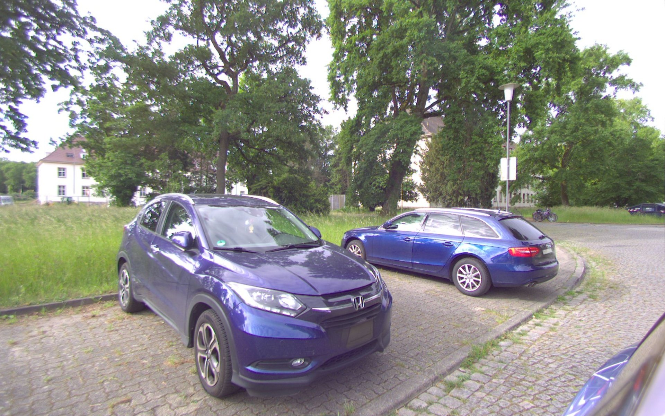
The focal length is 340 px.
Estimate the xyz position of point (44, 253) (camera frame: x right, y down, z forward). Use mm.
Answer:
(-4577, 772, 5560)

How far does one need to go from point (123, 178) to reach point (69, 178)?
50.7 meters

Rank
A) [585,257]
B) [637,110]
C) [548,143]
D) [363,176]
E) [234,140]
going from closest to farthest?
[585,257] < [363,176] < [234,140] < [548,143] < [637,110]

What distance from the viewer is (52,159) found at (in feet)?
243

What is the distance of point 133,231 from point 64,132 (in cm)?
4672

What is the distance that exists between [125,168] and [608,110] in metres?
62.6

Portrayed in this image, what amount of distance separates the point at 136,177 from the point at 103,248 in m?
40.3

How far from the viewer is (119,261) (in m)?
4.86

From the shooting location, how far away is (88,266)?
225 inches

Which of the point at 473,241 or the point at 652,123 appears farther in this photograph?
the point at 652,123

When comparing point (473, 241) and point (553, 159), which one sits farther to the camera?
point (553, 159)

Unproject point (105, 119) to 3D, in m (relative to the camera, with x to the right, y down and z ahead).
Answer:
(-27.77, -10.18, 42.87)

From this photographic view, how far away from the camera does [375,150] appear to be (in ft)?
73.4

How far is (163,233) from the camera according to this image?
12.8ft

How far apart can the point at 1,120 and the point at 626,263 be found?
30338 millimetres

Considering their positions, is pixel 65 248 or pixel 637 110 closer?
pixel 65 248

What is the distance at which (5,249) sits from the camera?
17.5 feet

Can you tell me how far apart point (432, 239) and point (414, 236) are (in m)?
0.41

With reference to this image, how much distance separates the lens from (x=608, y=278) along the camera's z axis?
737 cm

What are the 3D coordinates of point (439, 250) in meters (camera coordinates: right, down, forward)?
(2.06, 0.83, 6.37)

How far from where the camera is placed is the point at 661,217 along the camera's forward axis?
28987mm

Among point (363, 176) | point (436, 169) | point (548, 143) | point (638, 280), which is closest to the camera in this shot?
point (638, 280)

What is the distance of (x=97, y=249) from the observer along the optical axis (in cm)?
613
